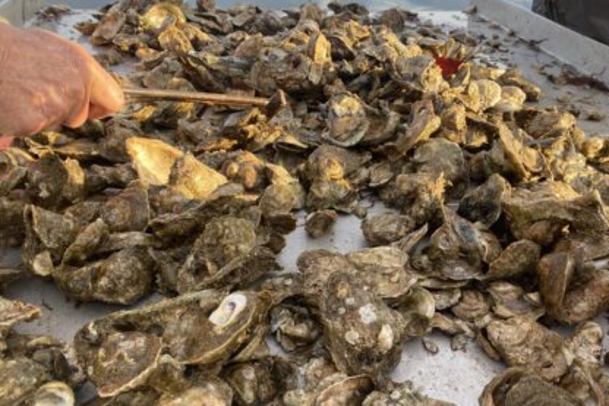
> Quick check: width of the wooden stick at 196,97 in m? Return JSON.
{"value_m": 0.008}
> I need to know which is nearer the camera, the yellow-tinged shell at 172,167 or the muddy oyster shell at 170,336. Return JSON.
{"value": "muddy oyster shell"}
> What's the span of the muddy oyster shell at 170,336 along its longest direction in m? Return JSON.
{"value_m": 0.118}
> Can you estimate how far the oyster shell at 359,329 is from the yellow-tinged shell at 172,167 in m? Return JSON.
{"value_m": 0.228}
